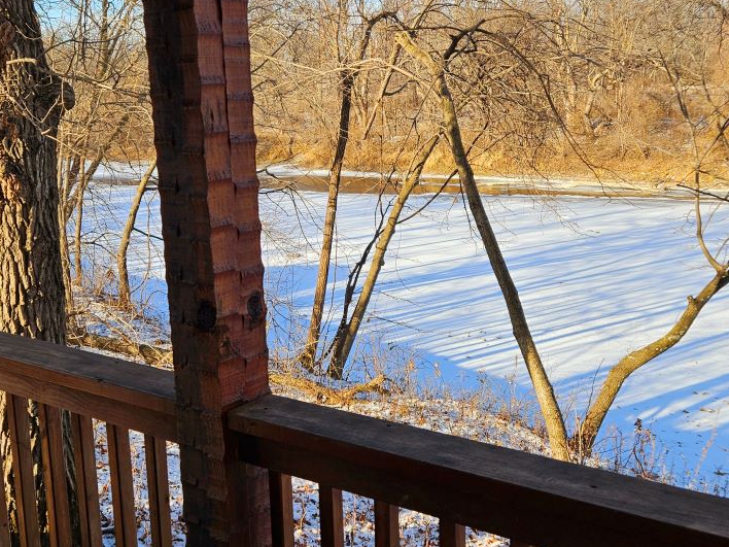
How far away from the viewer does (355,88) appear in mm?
8860

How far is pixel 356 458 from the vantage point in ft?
5.10

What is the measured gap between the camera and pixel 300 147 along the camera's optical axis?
1021 centimetres

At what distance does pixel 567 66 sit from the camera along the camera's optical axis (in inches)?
297

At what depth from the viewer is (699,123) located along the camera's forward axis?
930cm

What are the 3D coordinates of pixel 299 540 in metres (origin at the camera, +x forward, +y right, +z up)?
(5.55, -0.43, -1.78)

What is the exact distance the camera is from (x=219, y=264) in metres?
1.68

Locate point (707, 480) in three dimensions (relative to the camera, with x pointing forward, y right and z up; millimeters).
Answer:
(7435, 3147, -1897)

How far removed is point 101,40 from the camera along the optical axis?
8.12 m

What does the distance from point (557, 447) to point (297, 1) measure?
5.14 meters

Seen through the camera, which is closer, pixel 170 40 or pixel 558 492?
pixel 558 492

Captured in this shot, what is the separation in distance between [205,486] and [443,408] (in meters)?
6.95

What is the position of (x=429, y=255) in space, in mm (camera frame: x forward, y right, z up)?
(17103, 1350, 349)

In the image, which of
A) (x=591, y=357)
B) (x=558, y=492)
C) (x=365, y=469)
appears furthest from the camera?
(x=591, y=357)

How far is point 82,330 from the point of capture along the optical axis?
8454mm

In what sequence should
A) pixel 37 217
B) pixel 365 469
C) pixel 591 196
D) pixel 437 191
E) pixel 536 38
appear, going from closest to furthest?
pixel 365 469
pixel 37 217
pixel 536 38
pixel 437 191
pixel 591 196

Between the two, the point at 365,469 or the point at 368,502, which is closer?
the point at 365,469

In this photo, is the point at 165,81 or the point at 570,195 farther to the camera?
the point at 570,195

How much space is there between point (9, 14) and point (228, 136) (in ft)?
11.5

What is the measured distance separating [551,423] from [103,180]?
5.69 m

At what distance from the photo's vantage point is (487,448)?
147 centimetres

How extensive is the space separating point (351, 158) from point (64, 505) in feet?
26.8

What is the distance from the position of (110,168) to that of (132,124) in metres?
1.45
